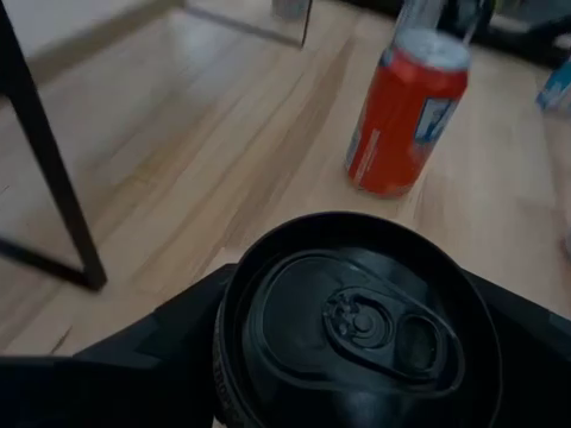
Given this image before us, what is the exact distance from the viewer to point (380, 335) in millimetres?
77

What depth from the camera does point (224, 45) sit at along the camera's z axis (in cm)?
48.1

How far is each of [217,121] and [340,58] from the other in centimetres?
22.3

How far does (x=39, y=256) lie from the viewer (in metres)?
0.250

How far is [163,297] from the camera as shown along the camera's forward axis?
0.798ft

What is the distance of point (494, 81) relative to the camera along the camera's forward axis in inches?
20.97

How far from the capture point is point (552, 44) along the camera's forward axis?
0.585 meters

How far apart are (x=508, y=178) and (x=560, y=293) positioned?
0.443 ft

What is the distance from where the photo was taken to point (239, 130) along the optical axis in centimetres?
36.9

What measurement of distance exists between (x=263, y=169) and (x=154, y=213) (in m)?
0.099

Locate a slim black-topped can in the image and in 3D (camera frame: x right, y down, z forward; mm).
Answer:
(357,327), at (15, 23, 76)

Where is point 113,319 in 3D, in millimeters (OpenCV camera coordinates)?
(-101, 62, 230)

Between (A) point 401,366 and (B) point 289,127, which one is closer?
(A) point 401,366

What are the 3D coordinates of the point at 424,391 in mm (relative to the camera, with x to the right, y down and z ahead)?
(27, 34, 72)

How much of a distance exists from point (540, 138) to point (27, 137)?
1.657 ft

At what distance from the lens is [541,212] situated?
35.5 cm

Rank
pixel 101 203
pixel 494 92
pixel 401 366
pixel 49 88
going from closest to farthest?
pixel 401 366, pixel 101 203, pixel 49 88, pixel 494 92

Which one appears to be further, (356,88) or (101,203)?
(356,88)
